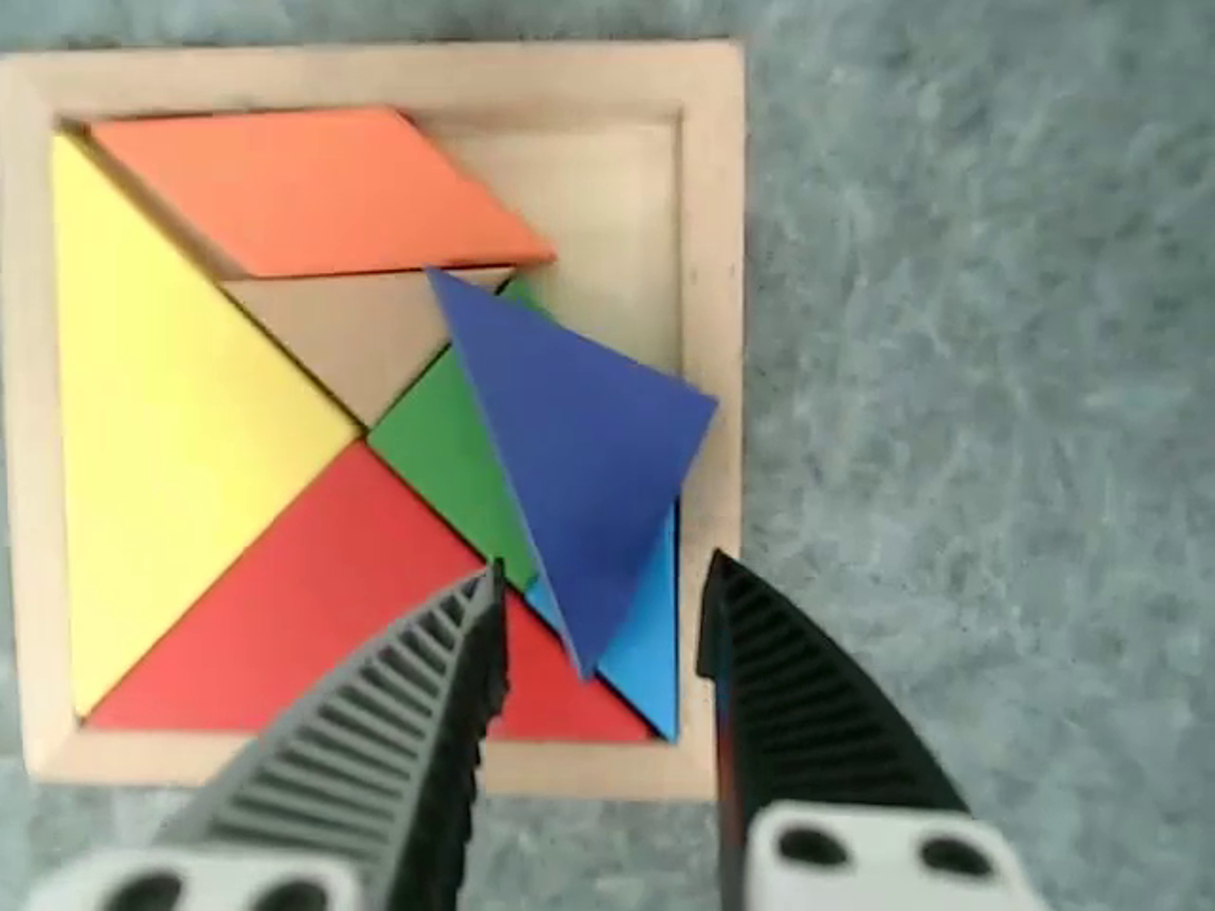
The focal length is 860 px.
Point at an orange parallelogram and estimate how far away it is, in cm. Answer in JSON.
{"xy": [314, 192], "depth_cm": 13.7}
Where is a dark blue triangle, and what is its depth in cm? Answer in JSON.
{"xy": [568, 435], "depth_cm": 12.7}
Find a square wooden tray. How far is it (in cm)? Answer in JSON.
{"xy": [714, 226], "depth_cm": 13.6}
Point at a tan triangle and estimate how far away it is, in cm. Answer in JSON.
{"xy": [340, 333], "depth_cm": 13.7}
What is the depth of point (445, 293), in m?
0.129
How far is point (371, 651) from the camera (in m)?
0.101
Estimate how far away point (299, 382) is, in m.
0.137
